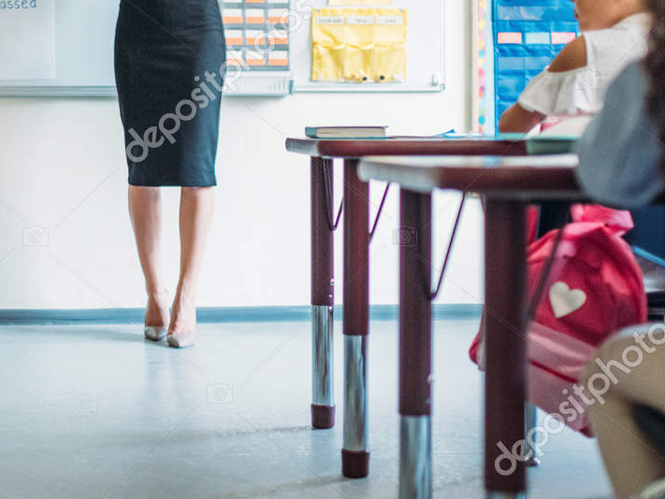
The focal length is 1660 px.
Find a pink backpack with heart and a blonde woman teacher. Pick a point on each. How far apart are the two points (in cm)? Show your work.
Pink backpack with heart: pixel (576, 303), depth ≈ 302.4 cm
Blonde woman teacher: pixel (163, 30), depth ≈ 493.7 cm
Difference across the image ≈ 101.1 cm
Depth difference = 493.7 − 302.4 = 191.3 cm
Distance = √(difference across the image² + depth difference²) = √(101.1² + 191.3²) = 216.4 cm
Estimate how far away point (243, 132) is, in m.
5.365
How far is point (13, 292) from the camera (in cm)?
535.3
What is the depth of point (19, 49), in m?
5.287
